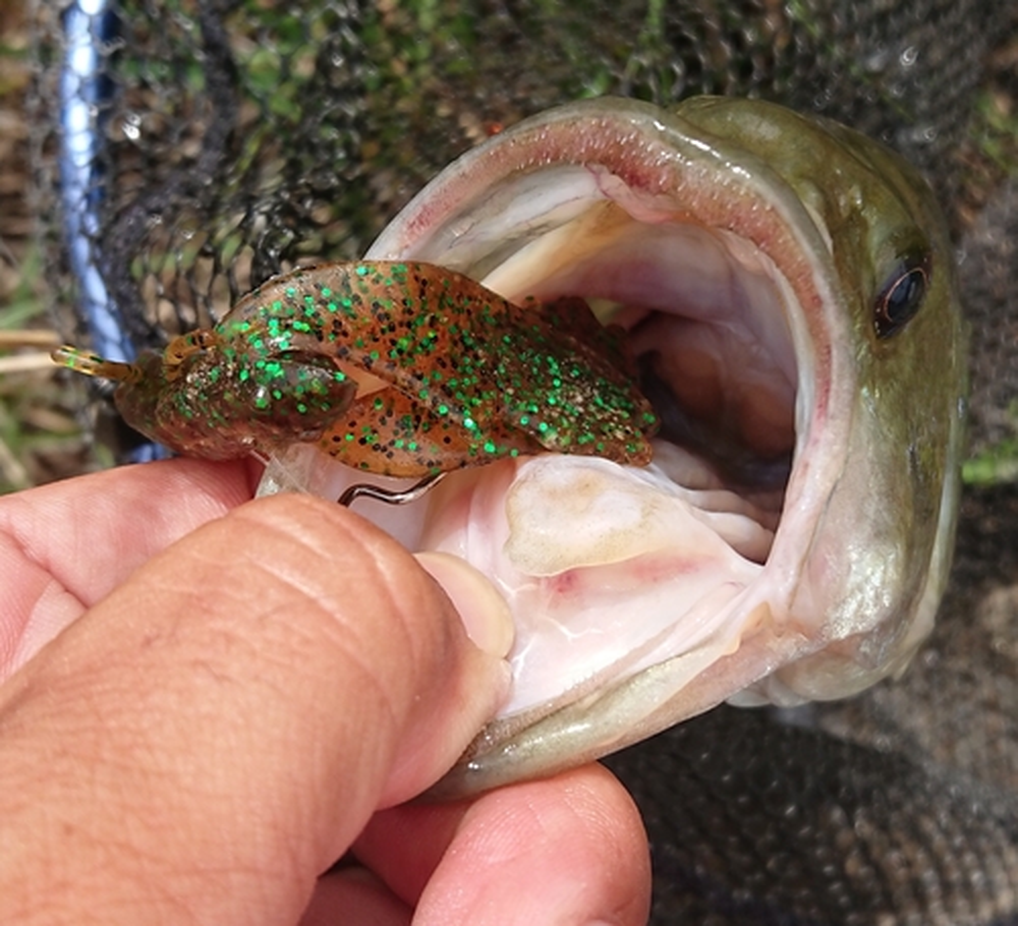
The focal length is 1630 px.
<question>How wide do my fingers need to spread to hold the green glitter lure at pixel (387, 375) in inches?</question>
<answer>approximately 1 inch</answer>
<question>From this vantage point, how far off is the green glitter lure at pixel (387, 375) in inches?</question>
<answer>approximately 8 inches</answer>
